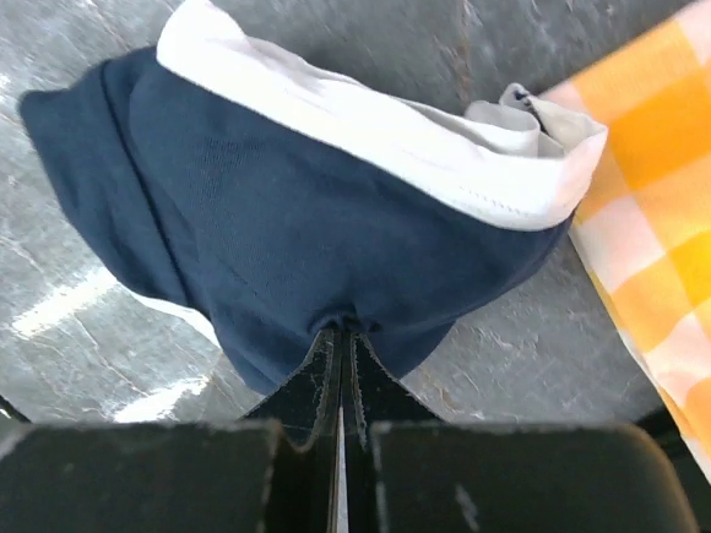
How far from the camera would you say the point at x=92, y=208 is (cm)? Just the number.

15.4

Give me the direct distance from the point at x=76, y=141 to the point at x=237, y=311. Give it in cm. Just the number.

7.2

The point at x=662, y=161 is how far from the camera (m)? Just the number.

0.135

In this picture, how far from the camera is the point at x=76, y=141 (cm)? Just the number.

14.5

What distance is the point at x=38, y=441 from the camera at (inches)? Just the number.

1.3

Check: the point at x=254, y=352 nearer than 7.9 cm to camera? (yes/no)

no

